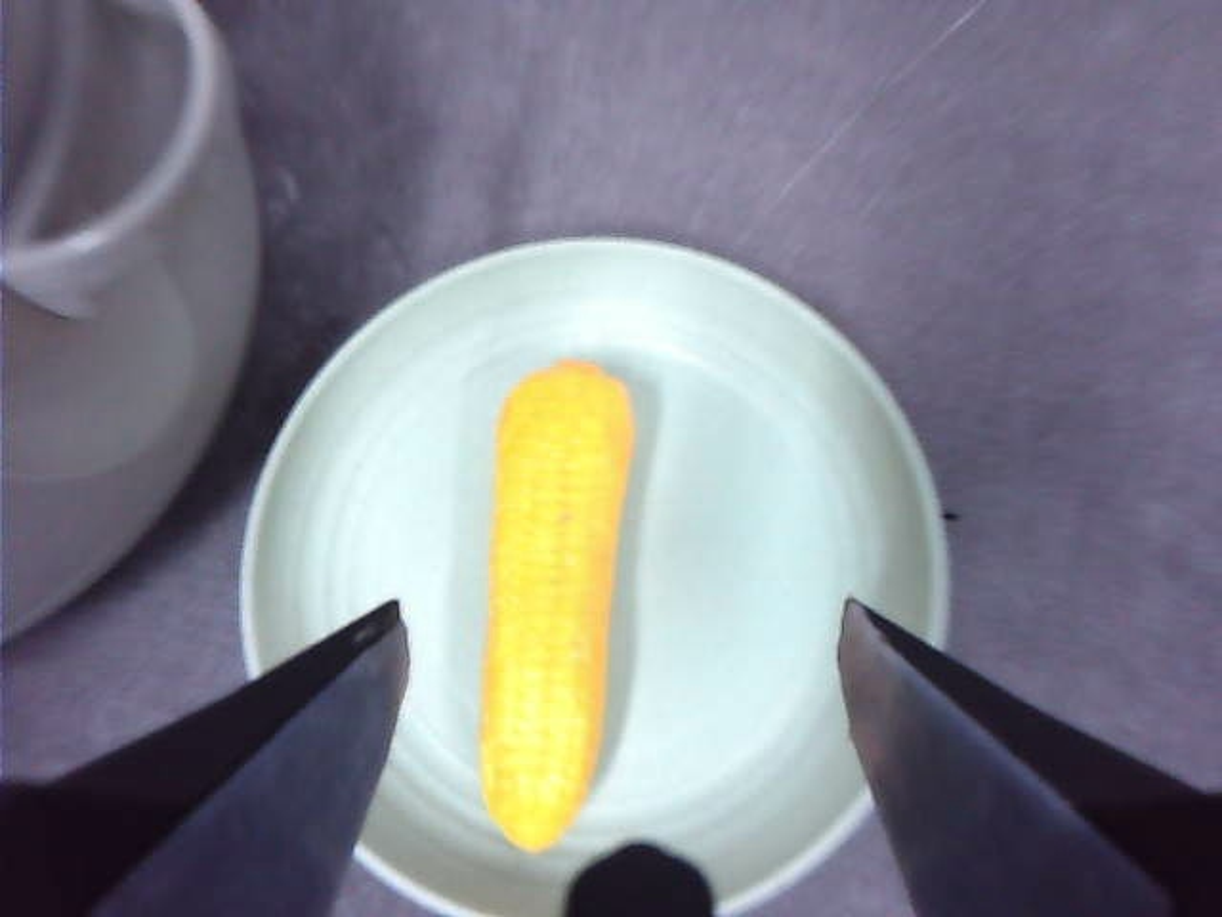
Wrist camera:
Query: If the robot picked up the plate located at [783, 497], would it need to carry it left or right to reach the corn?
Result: left
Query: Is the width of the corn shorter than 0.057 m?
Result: yes
